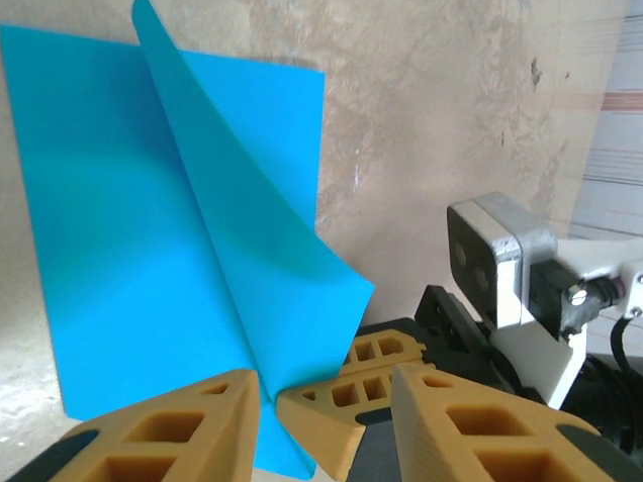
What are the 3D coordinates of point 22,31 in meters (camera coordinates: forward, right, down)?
(0.084, -0.065, -0.045)

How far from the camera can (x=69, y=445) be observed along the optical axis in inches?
2.39

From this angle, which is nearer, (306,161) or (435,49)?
(306,161)

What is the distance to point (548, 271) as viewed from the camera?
0.13 metres

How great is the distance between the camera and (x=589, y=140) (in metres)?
0.56

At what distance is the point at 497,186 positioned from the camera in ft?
1.07

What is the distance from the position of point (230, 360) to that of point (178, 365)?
2.1 cm

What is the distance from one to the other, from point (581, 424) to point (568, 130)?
488mm

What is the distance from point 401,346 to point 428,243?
0.10 metres

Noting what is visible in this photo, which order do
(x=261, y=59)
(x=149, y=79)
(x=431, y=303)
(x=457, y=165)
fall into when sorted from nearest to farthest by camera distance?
(x=149, y=79) → (x=261, y=59) → (x=431, y=303) → (x=457, y=165)

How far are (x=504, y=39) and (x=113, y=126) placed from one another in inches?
10.57

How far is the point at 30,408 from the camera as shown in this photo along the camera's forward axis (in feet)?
0.34

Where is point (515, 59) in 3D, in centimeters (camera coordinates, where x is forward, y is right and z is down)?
(29.0, 14.4, -13.5)

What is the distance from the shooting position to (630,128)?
22.35 inches

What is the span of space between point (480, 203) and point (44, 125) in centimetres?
14.4

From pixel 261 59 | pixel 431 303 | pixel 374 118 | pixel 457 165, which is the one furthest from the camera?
pixel 457 165

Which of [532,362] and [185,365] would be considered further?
[532,362]

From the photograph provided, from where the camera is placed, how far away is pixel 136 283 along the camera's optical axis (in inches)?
4.57

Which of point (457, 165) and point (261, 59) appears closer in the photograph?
point (261, 59)

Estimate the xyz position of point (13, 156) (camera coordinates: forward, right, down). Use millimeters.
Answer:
(88, -70, -19)

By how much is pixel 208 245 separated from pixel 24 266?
1.97 inches

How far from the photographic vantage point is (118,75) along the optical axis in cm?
9.8

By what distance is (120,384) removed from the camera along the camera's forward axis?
0.394ft
